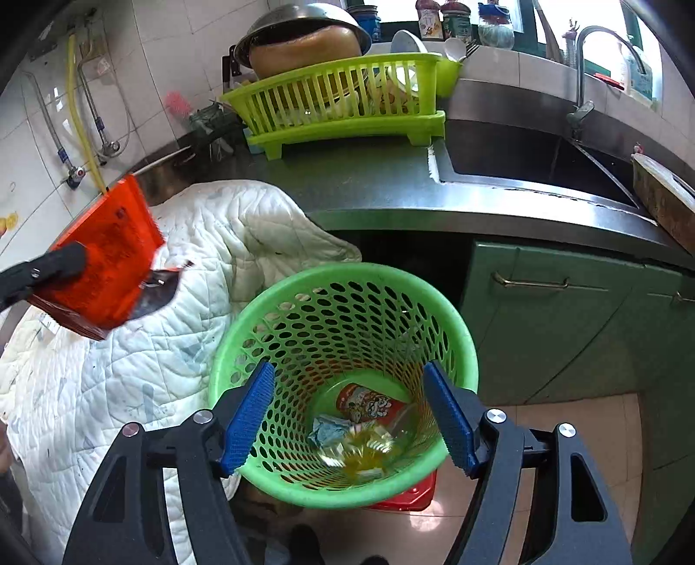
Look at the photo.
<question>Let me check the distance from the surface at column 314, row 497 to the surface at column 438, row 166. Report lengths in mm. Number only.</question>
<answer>429</answer>
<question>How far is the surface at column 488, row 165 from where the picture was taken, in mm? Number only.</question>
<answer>609</answer>
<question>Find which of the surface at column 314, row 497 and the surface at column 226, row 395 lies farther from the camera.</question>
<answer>surface at column 314, row 497</answer>
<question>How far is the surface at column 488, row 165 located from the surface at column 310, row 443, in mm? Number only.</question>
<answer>786</answer>
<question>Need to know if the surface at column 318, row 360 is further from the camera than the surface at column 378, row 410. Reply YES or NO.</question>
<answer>YES</answer>
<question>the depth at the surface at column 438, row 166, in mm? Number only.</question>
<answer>349</answer>
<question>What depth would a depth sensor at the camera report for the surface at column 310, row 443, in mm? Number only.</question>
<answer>379</answer>
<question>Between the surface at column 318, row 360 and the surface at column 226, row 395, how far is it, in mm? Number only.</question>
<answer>346</answer>
